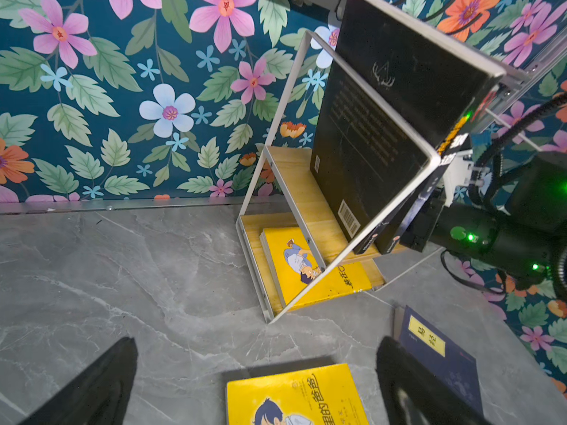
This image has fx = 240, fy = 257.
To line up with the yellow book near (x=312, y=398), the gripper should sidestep right.
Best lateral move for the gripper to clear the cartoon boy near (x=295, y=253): left.
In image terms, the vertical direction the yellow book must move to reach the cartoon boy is up.
